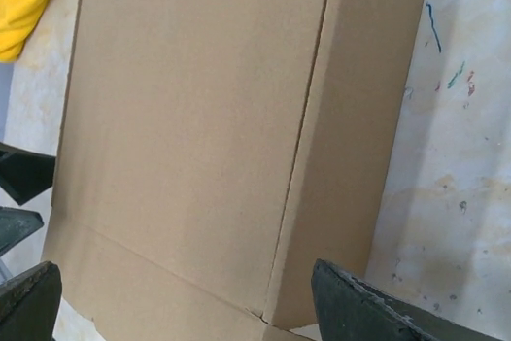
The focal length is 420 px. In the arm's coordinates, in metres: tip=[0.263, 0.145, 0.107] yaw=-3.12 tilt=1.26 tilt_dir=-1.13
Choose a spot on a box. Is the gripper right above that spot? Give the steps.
Box: pixel (238, 73)
Where the gripper would land: (251, 272)
Offset right in the picture ≈ 0.000 m
Offset up in the picture ≈ 0.085 m
Picture right, in the arm's axes = (cos(yaw), sin(yaw)) = (cos(-3.12), sin(-3.12)) = (-1.000, -0.022)
Picture up, in the arm's axes = (-sin(yaw), cos(yaw)) = (0.022, -1.000)
Move = offset right × picture right + offset up × picture up = 0.000 × (-1.000, -0.022) + 0.085 × (0.022, -1.000) = (0.002, -0.085) m
Target = tip + move = (0.263, 0.145) + (0.002, -0.085) = (0.265, 0.060) m
Length of the move = √(0.002² + (-0.085)²) = 0.085 m
Lined up (within 0.02 m)? 0.085 ≥ 0.02, so no
